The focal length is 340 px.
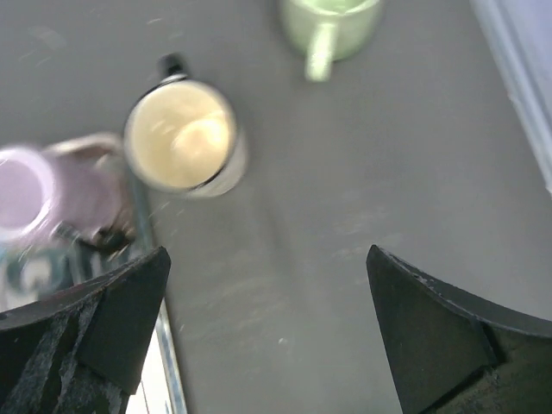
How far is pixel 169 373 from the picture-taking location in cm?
33.0

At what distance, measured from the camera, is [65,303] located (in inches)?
3.35

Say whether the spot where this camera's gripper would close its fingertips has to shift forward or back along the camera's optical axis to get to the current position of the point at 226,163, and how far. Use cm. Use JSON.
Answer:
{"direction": "forward", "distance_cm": 10.4}

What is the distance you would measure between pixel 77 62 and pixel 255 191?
0.241 m

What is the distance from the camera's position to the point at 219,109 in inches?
10.49

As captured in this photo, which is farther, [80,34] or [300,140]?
[80,34]

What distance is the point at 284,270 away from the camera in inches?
13.17

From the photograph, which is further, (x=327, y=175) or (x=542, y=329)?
(x=327, y=175)

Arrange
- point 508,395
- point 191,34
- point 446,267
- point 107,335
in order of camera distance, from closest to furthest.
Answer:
1. point 508,395
2. point 107,335
3. point 446,267
4. point 191,34

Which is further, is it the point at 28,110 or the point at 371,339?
the point at 28,110

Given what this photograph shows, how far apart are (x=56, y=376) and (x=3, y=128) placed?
0.400 m

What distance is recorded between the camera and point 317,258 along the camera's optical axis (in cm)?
33.3

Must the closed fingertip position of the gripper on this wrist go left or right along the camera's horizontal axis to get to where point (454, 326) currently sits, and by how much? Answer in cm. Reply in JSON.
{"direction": "right", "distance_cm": 4.7}

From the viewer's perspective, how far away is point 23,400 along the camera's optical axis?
0.214ft

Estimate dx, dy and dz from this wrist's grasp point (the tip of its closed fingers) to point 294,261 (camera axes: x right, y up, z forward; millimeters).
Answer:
(22, -31, 185)

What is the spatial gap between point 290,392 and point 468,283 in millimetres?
203

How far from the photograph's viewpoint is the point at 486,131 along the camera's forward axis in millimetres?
330

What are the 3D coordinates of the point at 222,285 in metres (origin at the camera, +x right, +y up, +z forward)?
(-0.053, -0.076, 0.337)

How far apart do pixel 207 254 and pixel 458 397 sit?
0.284m

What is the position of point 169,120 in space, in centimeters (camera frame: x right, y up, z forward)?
(-9.5, 8.0, 30.0)

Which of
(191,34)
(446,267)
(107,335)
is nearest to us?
(107,335)

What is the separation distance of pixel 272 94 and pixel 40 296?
0.319 metres

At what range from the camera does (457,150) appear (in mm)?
331

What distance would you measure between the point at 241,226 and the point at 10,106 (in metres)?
0.285

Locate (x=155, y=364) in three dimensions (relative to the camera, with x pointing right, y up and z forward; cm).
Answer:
(-12.0, -15.4, 33.4)

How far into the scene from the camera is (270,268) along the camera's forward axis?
335mm

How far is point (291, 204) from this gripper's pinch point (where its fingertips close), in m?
0.191
